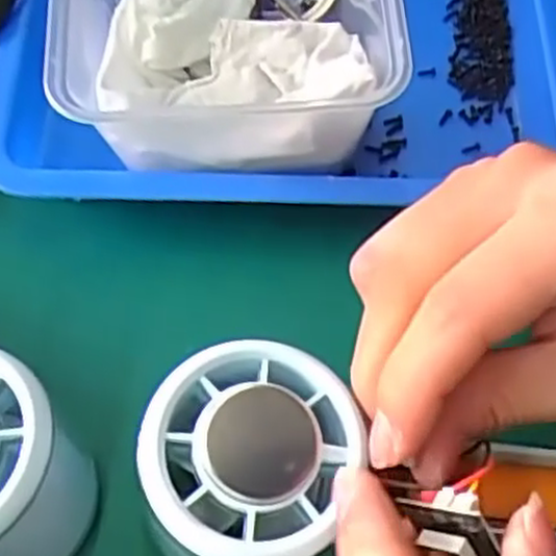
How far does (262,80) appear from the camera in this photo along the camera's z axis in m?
0.295

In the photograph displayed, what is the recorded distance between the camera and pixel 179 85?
12.16 inches

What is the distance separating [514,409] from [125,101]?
166 mm

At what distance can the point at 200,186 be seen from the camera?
0.284m

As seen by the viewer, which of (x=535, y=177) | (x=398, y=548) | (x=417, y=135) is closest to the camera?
(x=398, y=548)

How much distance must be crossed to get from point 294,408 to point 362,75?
0.374ft

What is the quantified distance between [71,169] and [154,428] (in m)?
0.114

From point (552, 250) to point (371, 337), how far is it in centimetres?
5.4

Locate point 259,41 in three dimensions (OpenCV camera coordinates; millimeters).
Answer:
(-7, -88, 303)

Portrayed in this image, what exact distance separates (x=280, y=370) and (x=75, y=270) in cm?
11.2

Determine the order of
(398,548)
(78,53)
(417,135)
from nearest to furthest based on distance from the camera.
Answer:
1. (398,548)
2. (78,53)
3. (417,135)

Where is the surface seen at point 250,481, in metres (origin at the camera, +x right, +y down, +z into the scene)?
(-0.007, 0.050, 0.206)

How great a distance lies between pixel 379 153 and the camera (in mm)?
319

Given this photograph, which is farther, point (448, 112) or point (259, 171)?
point (448, 112)

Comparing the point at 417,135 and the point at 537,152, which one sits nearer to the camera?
the point at 537,152

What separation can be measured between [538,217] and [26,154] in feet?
0.590

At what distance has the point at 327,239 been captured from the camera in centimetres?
29.1

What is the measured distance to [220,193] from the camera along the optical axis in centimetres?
28.4

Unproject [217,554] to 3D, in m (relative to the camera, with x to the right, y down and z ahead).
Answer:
(-0.014, 0.065, 0.200)

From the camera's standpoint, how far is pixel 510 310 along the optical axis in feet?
0.628

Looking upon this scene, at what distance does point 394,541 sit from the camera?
7.02 inches

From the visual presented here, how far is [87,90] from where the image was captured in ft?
0.899

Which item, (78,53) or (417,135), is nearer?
(78,53)
